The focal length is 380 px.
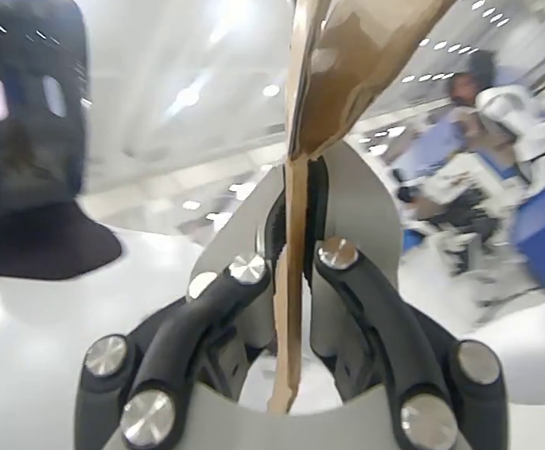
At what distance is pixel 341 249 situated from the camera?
0.091 meters

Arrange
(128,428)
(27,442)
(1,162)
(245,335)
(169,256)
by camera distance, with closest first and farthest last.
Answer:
(128,428) < (245,335) < (27,442) < (1,162) < (169,256)

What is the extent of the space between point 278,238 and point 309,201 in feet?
0.044

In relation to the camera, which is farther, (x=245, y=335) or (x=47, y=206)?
(x=47, y=206)

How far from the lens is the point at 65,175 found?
35.4 cm

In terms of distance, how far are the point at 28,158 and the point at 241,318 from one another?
32.7cm

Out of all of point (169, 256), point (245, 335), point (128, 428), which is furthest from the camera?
point (169, 256)

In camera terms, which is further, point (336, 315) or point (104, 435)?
point (336, 315)

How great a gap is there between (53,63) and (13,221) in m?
0.146

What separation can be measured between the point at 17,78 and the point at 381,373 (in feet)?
1.196

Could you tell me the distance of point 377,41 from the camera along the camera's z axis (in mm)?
92

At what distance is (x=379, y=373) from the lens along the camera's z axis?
7.4cm

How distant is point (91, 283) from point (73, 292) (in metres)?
0.015

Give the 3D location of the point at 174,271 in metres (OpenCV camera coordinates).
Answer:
(-0.090, 0.043, 0.374)

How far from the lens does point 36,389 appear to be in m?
0.262

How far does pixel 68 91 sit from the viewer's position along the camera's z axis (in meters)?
0.336

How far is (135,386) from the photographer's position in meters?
0.069

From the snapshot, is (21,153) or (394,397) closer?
(394,397)

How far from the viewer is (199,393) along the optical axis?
0.228ft

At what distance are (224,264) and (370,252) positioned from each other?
0.122ft

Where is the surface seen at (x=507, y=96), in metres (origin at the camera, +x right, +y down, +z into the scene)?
(1.239, -0.660, 1.881)

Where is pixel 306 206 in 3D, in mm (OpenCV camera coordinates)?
(10, -5, 107)

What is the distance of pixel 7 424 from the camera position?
0.247m
